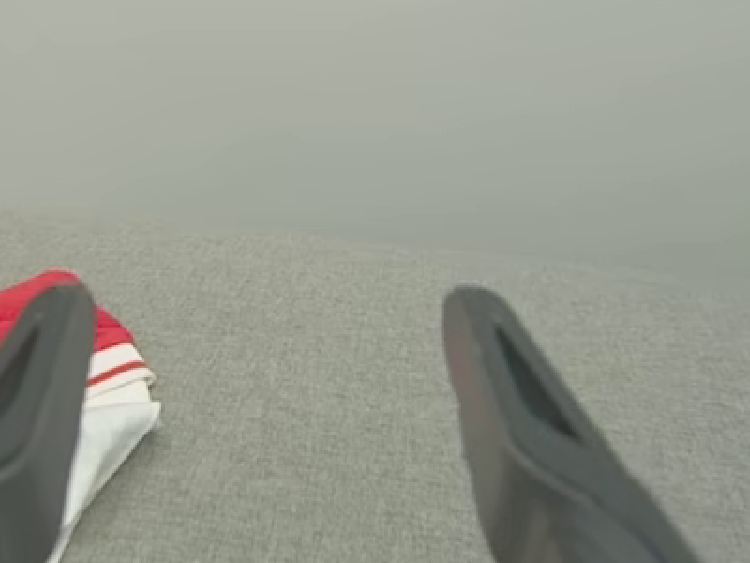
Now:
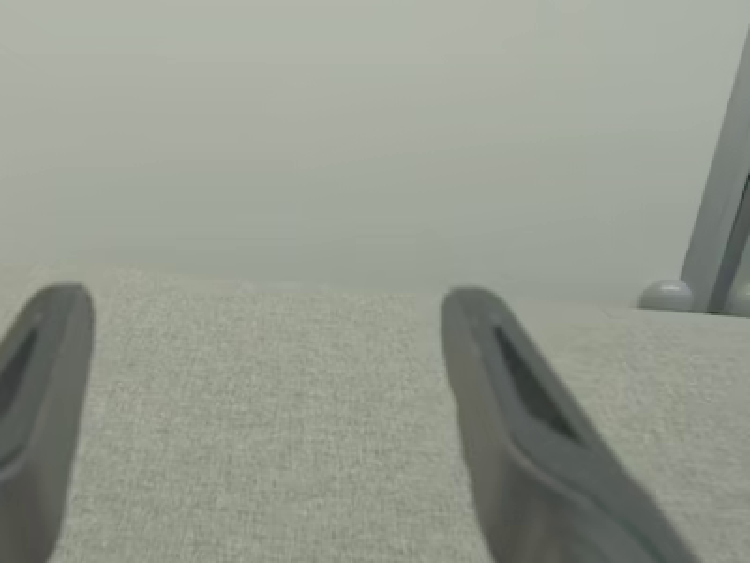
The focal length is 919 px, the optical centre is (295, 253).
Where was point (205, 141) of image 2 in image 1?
[339, 102]
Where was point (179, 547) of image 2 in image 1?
[370, 515]
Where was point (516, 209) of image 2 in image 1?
[664, 178]
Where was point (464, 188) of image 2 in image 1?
[609, 155]
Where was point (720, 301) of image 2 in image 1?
out of view
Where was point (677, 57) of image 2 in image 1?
out of view
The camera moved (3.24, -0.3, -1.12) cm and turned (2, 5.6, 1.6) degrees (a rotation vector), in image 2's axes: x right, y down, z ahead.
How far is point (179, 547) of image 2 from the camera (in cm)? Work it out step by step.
Same point in image 1: (370, 515)
Lens distortion: small
Corrected for the turn = (370, 515) rotated by (-2, -5.6, -1.6) degrees = (288, 548)
Parallax in x = 288 - 179 = 109 px
Pixels from centre = 288 - 295 = -7 px
Depth = (focal length * move right - pixels from centre * move ahead) / parallax = (919 * 3.24 - (-7) * (-1.12)) / 109 = (2977.56 - 7.84) / 109 = 2969.72 / 109 = 27.2 cm
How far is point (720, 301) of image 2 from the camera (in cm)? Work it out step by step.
Same point in image 1: out of view, so can't triangulate
Depth ~ 73.1 cm
